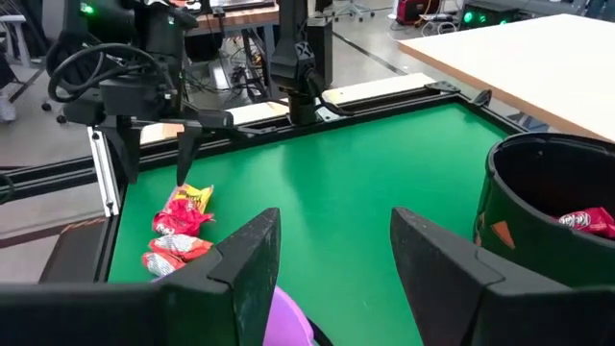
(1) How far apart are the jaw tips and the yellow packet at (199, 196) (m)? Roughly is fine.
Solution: 0.42 metres
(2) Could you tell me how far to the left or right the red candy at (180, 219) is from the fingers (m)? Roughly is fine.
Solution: left by 0.19 metres
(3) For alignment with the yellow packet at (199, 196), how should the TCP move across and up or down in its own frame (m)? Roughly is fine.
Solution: left by 0.18 metres, down by 0.15 metres
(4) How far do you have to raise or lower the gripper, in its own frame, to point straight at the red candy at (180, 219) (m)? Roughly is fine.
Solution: down by 0.17 metres
